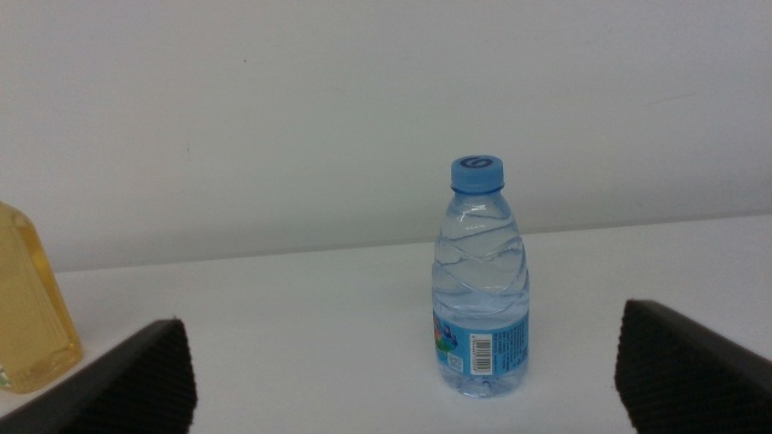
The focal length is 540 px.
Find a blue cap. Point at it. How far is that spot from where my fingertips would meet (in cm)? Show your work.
Where the fingertips would meet: pixel (411, 366), depth ≈ 11.9 cm
Blue cap: pixel (475, 169), depth ≈ 31.3 cm
Forward = object depth − fingertip depth = 31.3 − 11.9 = 19.4 cm
Right of the fingertips ≈ 4.9 cm
Down from the fingertips ≈ -6.1 cm
Total distance = √(forward² + right² + down²) = √(19.4² + 4.9² + (-6.1)²) = 20.9 cm
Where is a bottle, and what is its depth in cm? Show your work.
Position in the image: (480, 291)
Opposite edges: (480, 156), (480, 397)
Span in pixels = 397 − 156 = 241 px
True span ≈ 16.2 cm
Depth = focal length × true span / span in pixels = 540 × 16.2 / 241 = 36.3 cm
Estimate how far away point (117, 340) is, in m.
0.49
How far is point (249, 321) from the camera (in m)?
0.49
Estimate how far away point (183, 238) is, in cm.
66.3
